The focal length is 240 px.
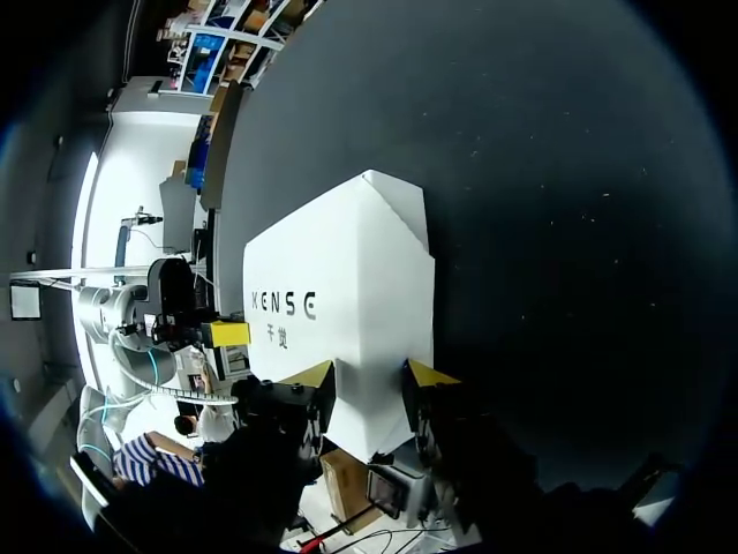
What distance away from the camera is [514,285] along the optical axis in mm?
91

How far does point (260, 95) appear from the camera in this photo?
1.375ft

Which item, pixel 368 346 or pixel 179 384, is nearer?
pixel 368 346

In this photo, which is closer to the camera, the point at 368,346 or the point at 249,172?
the point at 368,346

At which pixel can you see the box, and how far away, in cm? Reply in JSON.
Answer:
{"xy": [340, 313], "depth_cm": 10.8}

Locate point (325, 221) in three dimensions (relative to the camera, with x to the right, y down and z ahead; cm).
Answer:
(-2.3, -2.8, 11.7)

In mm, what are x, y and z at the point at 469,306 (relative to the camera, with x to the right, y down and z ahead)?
(46, 13, 106)

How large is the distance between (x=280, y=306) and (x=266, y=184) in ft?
0.739

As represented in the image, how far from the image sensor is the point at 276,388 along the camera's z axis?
0.080 metres

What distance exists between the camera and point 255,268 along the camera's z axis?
0.663ft

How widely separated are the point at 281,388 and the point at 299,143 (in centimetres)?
24.8

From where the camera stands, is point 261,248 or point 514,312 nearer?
point 514,312

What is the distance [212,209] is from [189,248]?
1.669m

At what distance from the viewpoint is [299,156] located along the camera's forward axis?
0.230 meters

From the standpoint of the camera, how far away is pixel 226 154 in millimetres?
1497

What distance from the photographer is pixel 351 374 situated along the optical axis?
104 millimetres

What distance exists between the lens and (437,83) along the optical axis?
0.110 meters

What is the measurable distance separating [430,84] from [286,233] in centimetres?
13.6
